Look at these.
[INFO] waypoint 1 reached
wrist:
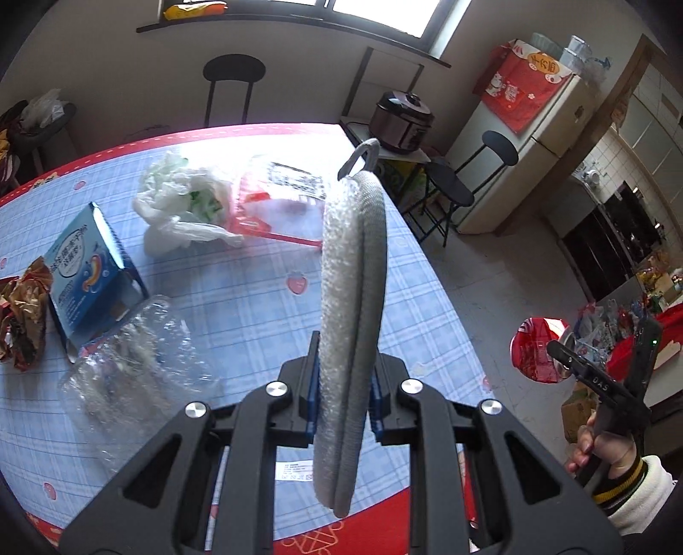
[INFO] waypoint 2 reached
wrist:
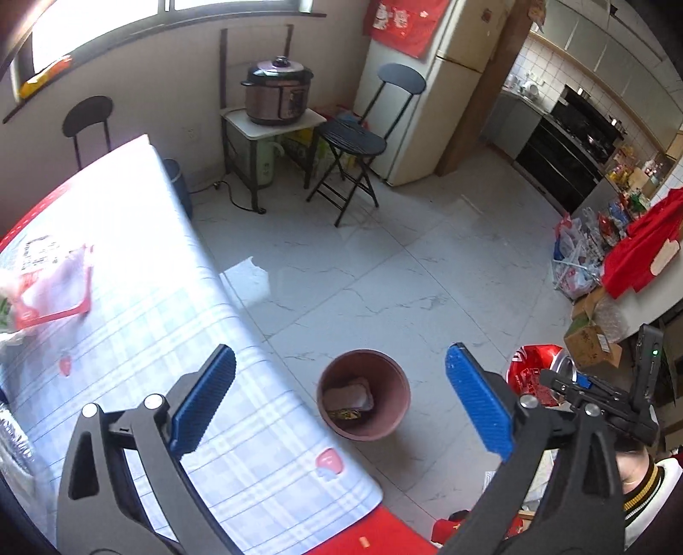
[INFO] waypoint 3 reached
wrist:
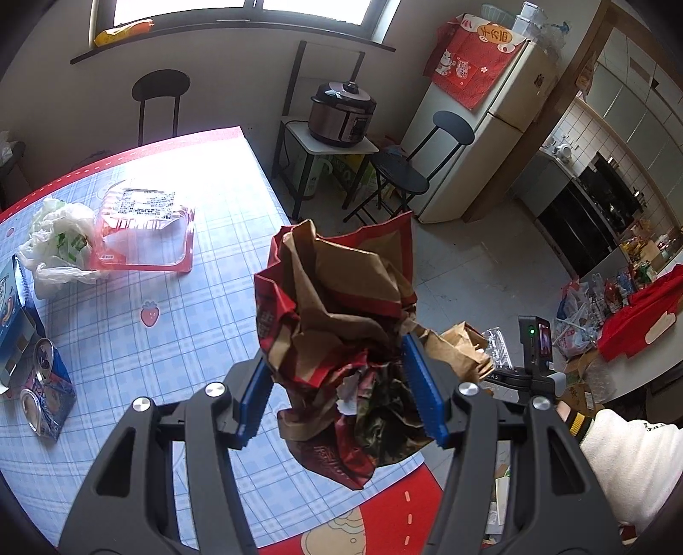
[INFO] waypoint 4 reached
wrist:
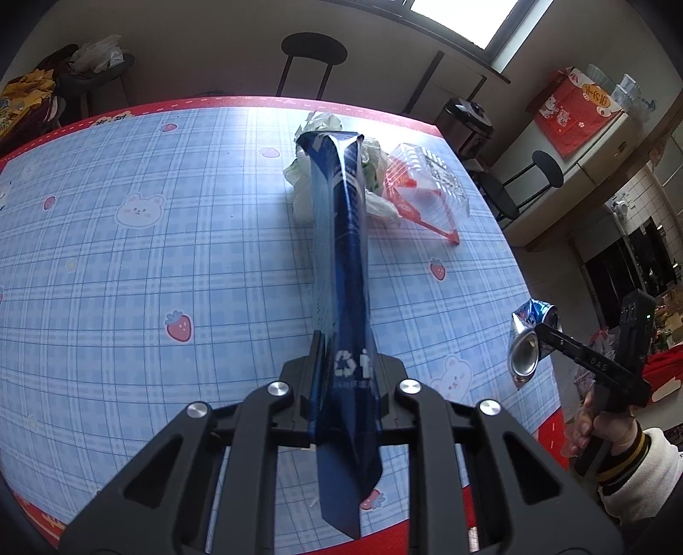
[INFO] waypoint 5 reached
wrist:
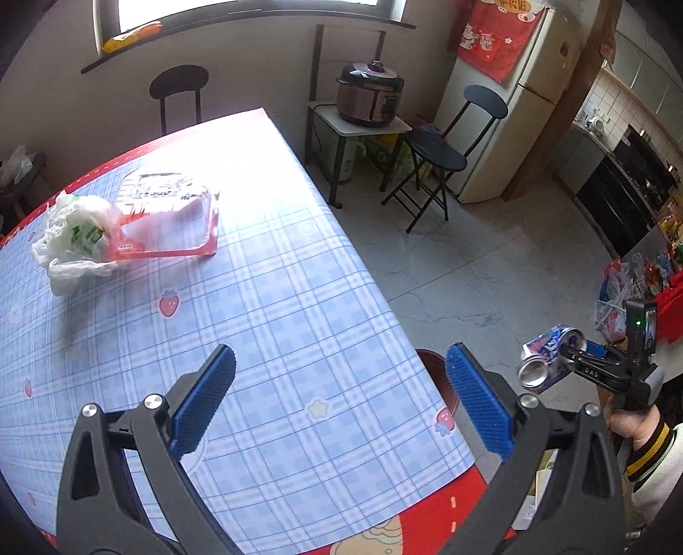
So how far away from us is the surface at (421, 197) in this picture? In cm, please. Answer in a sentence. I'd estimate 146.4 centimeters.
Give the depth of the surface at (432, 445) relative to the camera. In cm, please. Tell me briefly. Approximately 18.8 centimeters.
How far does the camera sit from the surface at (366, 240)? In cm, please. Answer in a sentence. The depth is 124.2 centimeters.
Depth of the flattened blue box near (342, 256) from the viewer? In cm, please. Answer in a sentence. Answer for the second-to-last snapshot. I'd estimate 8.6 centimeters.
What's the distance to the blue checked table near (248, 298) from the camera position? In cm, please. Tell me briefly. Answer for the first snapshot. Close to 28.0 centimeters.
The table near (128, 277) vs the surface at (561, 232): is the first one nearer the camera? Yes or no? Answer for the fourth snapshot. yes
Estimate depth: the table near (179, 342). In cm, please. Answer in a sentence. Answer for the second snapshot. I'd estimate 19.8 centimeters.
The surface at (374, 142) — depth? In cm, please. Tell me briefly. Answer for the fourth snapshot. 25.8 centimeters.
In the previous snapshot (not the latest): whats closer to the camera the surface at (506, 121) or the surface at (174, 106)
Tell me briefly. Going with the surface at (174, 106).
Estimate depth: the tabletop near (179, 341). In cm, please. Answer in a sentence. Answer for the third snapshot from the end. I'd estimate 22.9 centimeters.
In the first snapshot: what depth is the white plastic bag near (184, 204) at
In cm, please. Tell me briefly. Looks like 23.9 centimeters.
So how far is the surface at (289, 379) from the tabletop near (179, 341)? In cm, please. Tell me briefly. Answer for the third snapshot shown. Looks like 20.6 centimeters.
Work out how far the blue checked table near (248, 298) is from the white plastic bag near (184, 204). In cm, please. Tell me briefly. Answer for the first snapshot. About 12.8 centimeters apart.
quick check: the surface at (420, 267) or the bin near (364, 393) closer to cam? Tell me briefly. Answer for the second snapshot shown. Going with the bin near (364, 393).
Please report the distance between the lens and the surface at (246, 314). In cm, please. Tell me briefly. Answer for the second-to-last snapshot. 22.4 centimeters.
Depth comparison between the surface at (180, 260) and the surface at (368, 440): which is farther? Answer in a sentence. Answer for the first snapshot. My answer is the surface at (180, 260).
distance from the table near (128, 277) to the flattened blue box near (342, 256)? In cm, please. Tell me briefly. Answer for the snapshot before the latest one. About 23.8 centimeters, straight-line.
